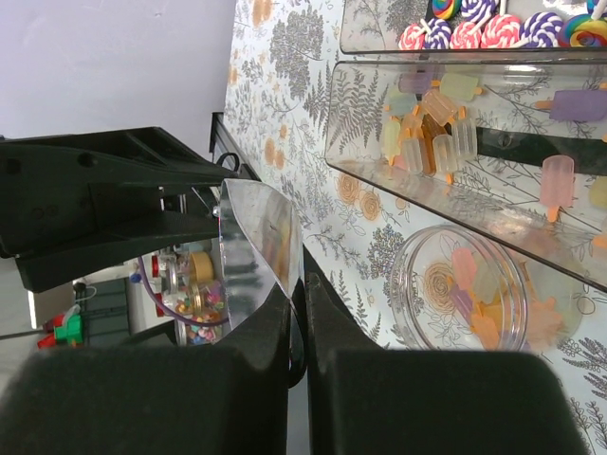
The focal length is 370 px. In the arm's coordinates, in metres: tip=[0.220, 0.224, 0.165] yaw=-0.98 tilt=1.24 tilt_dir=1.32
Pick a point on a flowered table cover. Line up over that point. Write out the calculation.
Flowered table cover: at (285, 46)
Going straight down, the gripper lands at: (530, 253)
Offset right in the image: about -0.333 m
Offset up in the image: about 0.231 m
Image right, in the arm's axes = (cos(yaw), sin(yaw)) = (cos(-0.98), sin(-0.98)) = (0.557, -0.830)
Image up, in the arm's axes = (-sin(yaw), cos(yaw)) = (0.830, 0.557)
Move = offset right * image right + offset up * image up = -0.333 * (0.557, -0.830) + 0.231 * (0.830, 0.557) = (0.006, 0.405) m
Goal = tip + move = (0.220, 0.224) + (0.006, 0.405) = (0.226, 0.629) m
Length of the move = sqrt(0.006^2 + 0.405^2) = 0.405 m
Lined up before the move (within 0.02 m)? 0.405 >= 0.02, so no
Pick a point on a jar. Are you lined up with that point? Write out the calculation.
Jar: at (465, 293)
Going straight down, the gripper lands at: (530, 253)
Offset right in the image: about -0.046 m
Offset up in the image: about -0.035 m
Image right, in the arm's axes = (cos(yaw), sin(yaw)) = (cos(-0.98), sin(-0.98)) = (0.557, -0.830)
Image up, in the arm's axes = (-sin(yaw), cos(yaw)) = (0.830, 0.557)
Move = offset right * image right + offset up * image up = -0.046 * (0.557, -0.830) + (-0.035) * (0.830, 0.557) = (-0.055, 0.019) m
Goal = tip + move = (0.220, 0.224) + (-0.055, 0.019) = (0.165, 0.243) m
Length of the move = sqrt((-0.055)^2 + 0.019^2) = 0.058 m
Lined up (within 0.02 m)? 0.058 >= 0.02, so no
